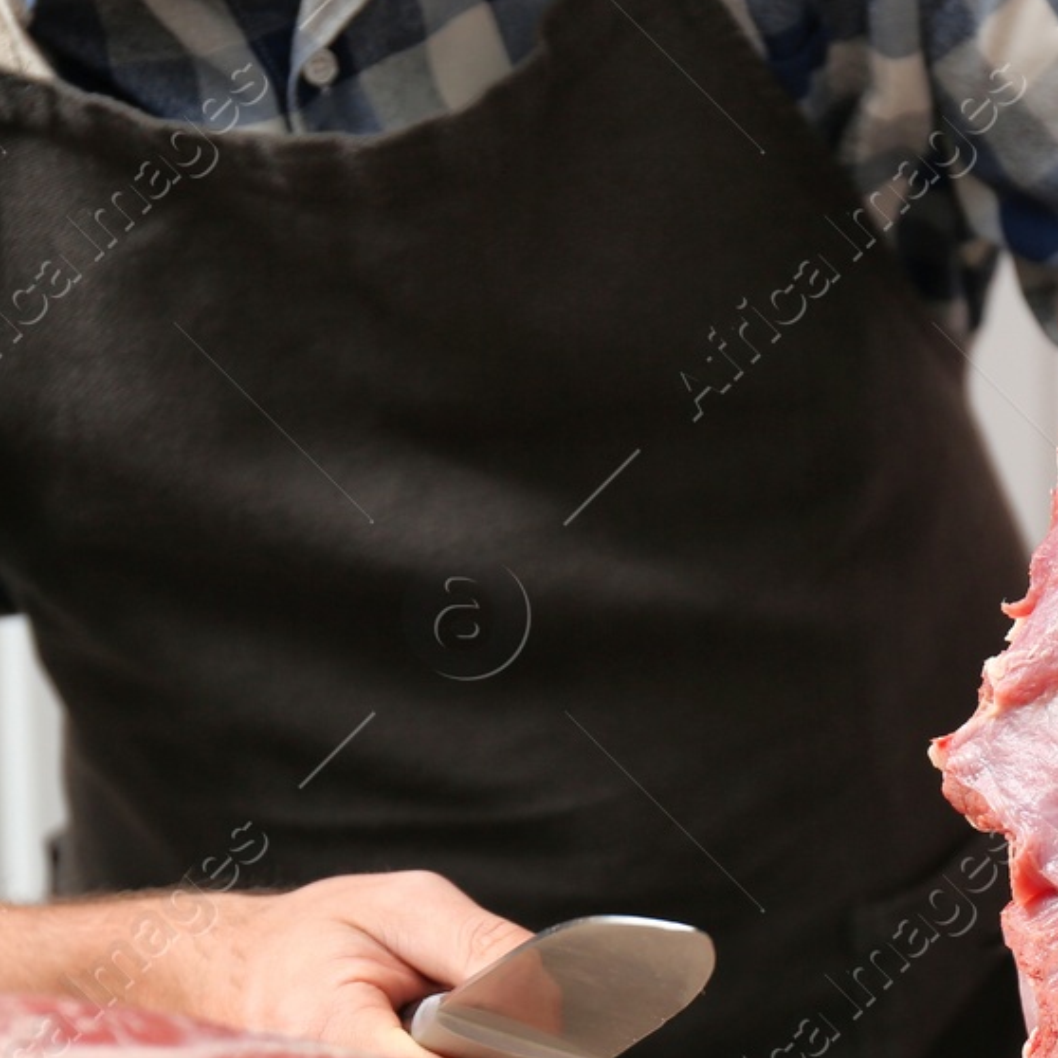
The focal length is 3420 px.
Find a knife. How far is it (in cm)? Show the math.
Pixel: (567, 992)
Edges: (416, 1041), (717, 950)
Size in the image = sqrt((717 - 416)^2 + (1041 - 950)^2) = 314 px
True size: about 8.7 cm
Depth = focal length * true size / size in the image = 3420 * 8.7 / 314 = 94.8 cm
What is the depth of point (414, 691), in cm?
128.3
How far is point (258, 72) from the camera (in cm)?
122.1
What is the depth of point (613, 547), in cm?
128.1
